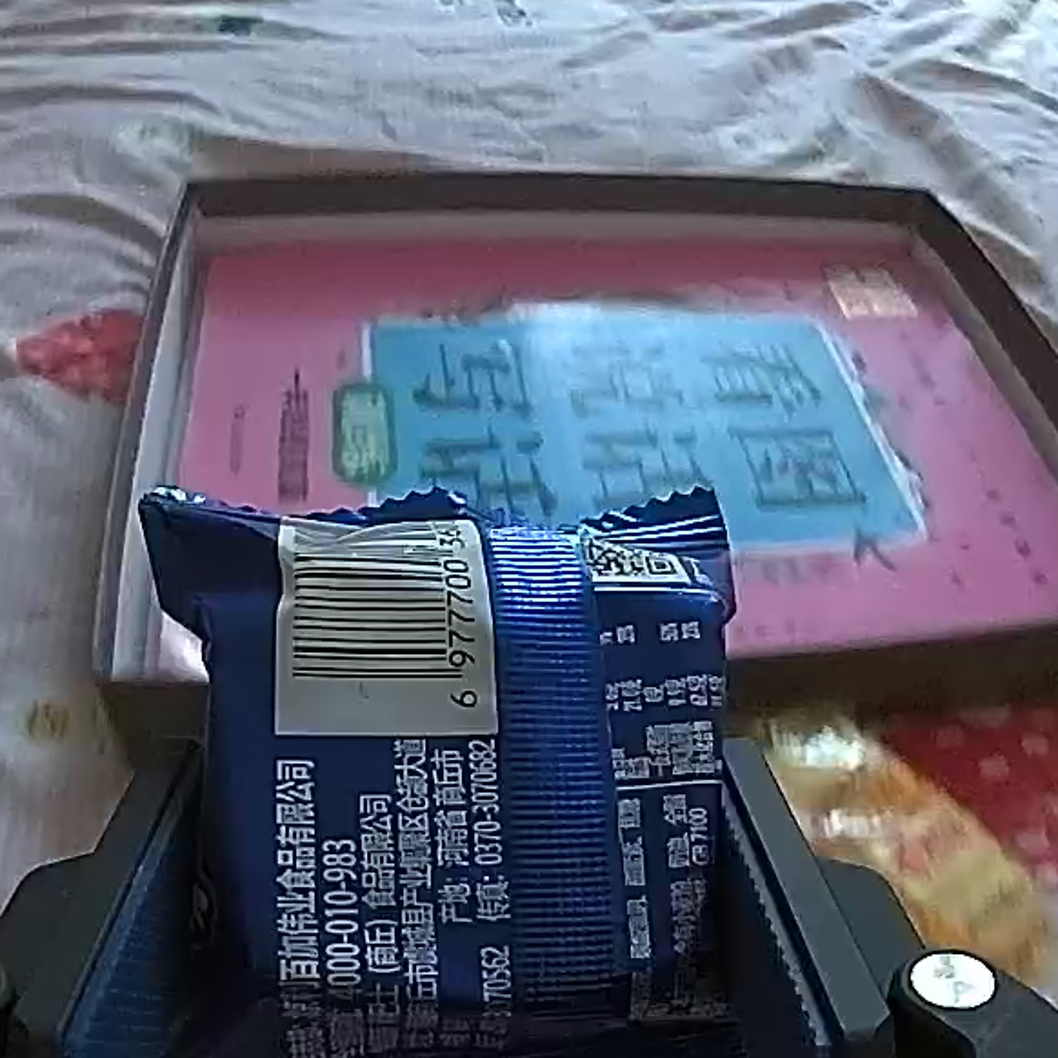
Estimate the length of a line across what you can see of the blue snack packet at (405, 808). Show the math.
True size ≈ 5.1 cm
Edges: (201, 812), (721, 804)
Apparent size = √((721 - 201)² + (812 - 804)²) = 520 px
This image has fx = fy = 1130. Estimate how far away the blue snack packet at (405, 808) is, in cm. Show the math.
Depth = focal length · true size / apparent size = 1130 · 5.1 / 520 = 11.1 cm
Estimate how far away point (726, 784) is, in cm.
10.8
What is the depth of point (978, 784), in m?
0.26
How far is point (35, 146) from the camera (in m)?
0.48
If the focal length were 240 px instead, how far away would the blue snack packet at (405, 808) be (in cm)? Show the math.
Depth = focal length · true size / apparent size = 240 · 5.1 / 520 = 2.4 cm
